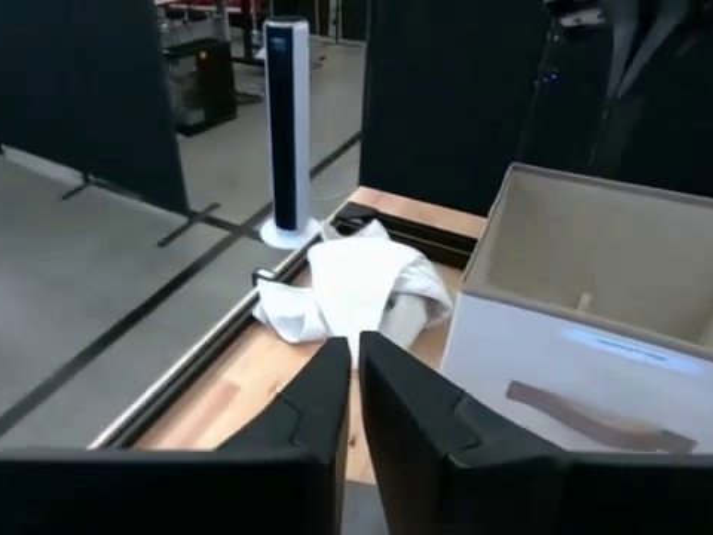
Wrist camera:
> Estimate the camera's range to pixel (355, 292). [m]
Roughly 0.637 m.
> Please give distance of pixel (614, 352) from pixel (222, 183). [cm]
It's about 265.6 cm.
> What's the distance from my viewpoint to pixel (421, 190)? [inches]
Approximately 64.1 in.
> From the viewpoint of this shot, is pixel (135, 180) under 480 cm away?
Yes.
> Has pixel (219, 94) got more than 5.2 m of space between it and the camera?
No.
